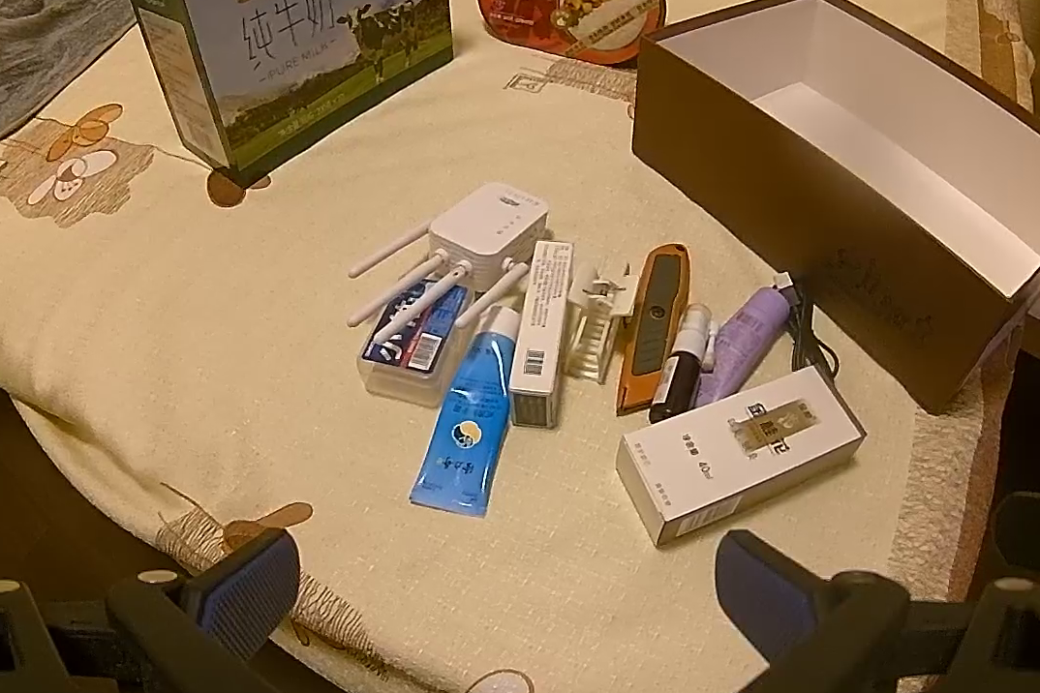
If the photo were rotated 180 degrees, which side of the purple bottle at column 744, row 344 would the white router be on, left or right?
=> right
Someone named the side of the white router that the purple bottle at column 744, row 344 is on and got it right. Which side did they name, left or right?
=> right
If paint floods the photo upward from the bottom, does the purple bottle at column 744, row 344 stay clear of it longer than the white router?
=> no
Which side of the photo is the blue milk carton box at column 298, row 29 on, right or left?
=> left
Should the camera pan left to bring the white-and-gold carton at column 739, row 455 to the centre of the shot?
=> no
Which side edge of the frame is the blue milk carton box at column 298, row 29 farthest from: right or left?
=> right
